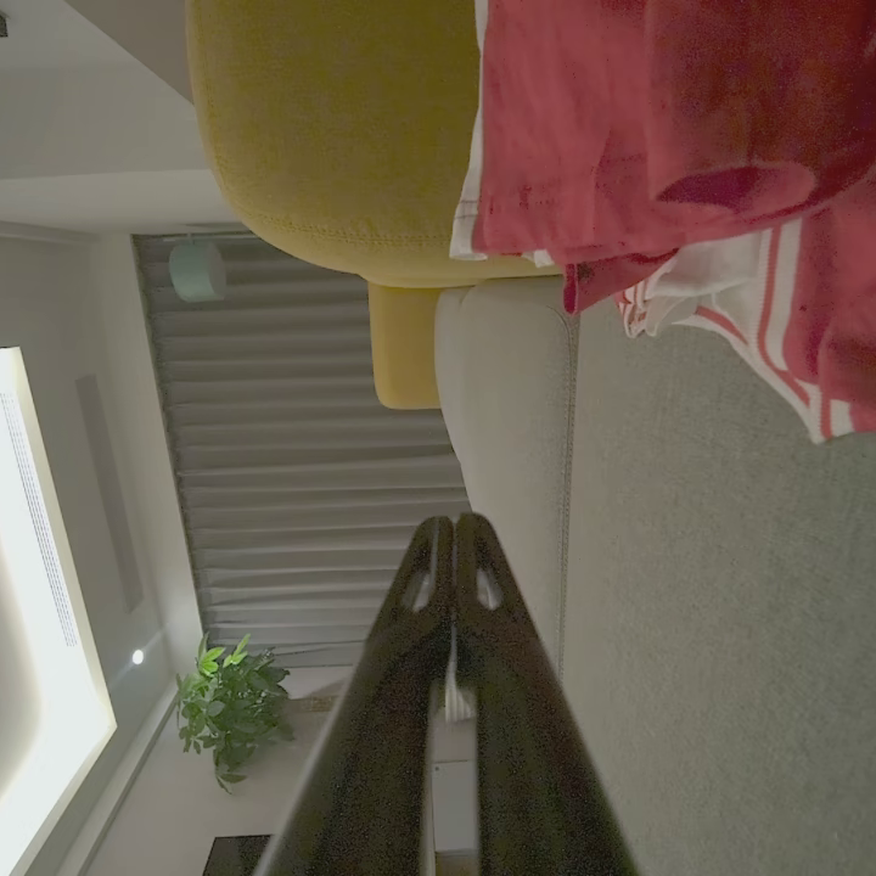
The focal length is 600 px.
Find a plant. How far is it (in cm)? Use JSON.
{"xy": [234, 697], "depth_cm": 350.3}
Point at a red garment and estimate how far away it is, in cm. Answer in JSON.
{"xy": [705, 119], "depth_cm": 9.8}
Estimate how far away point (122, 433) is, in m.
3.862
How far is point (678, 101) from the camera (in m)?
0.100
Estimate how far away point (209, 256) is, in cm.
322.6
